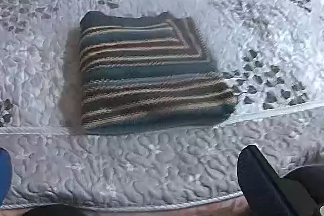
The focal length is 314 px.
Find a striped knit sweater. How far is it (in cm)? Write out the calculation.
Pixel: (150, 73)
Edge pixels: (80, 73), (219, 70)
Apparent span = sqrt((219 - 80)^2 + (73 - 70)^2) = 139 px
Physical span ≈ 34.9 cm
Depth = focal length * physical span / apparent span = 314 * 34.9 / 139 = 78.8 cm
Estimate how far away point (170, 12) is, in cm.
101.1
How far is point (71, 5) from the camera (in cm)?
100.3
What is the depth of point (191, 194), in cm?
60.2
